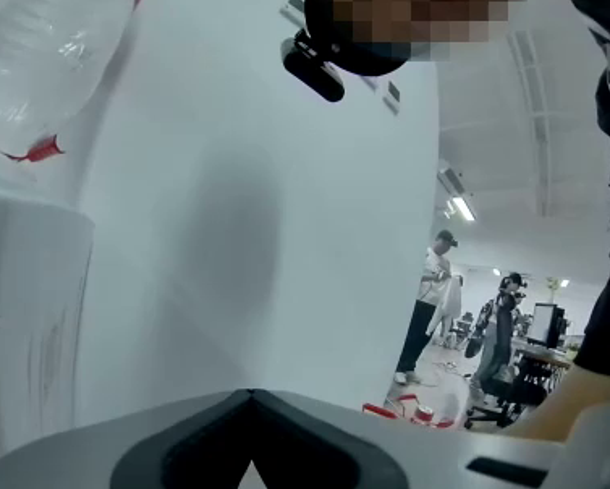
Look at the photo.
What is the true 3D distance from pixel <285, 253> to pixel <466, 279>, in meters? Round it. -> 5.53 meters
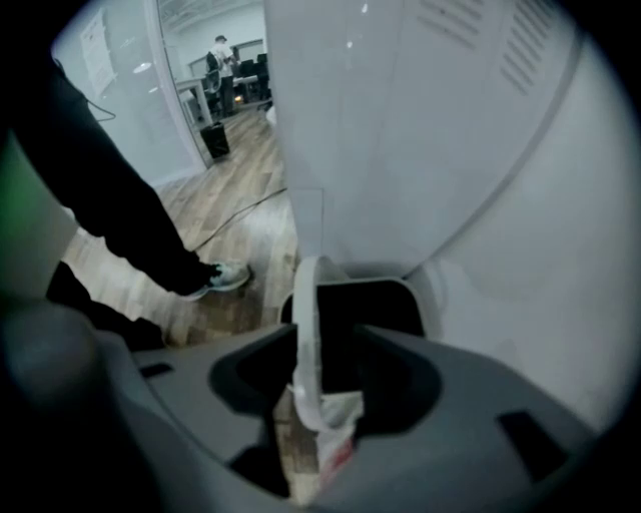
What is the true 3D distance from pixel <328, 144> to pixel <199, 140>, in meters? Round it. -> 1.58 meters
